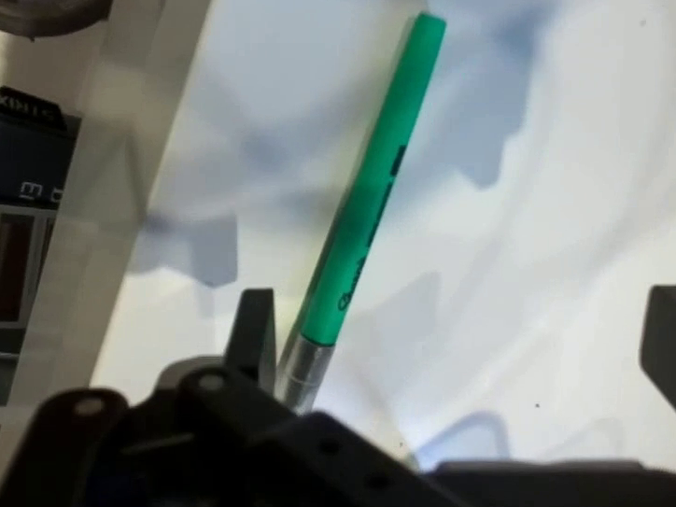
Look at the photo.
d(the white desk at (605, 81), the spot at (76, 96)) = 28.1 cm.
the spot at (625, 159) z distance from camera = 24.1 cm.
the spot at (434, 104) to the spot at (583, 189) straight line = 7.7 cm.
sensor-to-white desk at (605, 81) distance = 22.0 cm.
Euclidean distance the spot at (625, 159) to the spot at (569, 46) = 5.5 cm.
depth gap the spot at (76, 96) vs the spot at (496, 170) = 16.3 cm.
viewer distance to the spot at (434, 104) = 19.0 cm.
